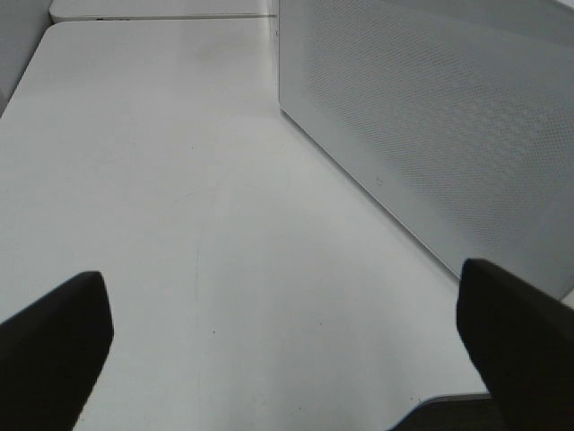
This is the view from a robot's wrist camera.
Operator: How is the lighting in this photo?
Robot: The lighting is soft and fairly even, without harsh shadows on the white surface.
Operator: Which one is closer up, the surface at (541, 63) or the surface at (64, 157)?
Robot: The surface at (541, 63)
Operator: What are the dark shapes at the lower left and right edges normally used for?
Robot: They look like the gripper's fingers, which are used for grasping and holding things.
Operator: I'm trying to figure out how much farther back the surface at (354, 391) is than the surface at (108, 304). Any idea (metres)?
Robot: Approx. 0.227 metres
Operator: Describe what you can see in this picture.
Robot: A smooth, empty white surface fills most of the view, with a grey panel covered in fine dots at the upper right and dark gripper fingers at the lower left and right edges.
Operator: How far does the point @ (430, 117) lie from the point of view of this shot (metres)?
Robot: Approx. 0.345 metres
